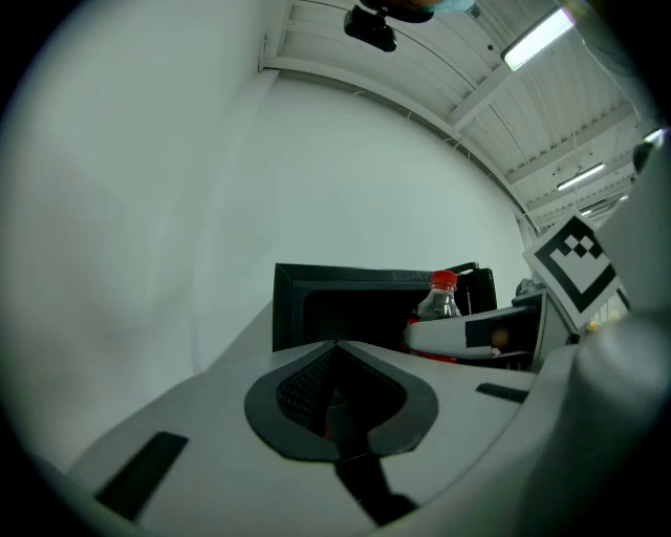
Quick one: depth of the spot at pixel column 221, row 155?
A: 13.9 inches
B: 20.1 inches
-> B: 20.1 inches
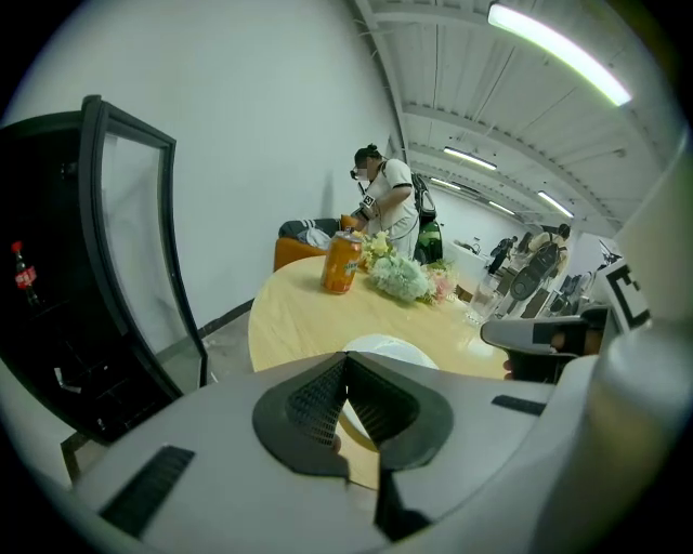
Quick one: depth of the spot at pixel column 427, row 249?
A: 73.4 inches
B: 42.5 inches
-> B: 42.5 inches
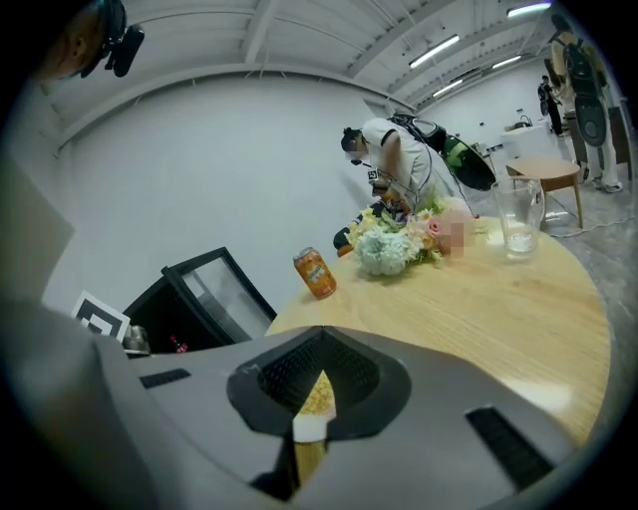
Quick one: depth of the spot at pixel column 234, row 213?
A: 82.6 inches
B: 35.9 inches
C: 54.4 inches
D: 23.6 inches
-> B: 35.9 inches
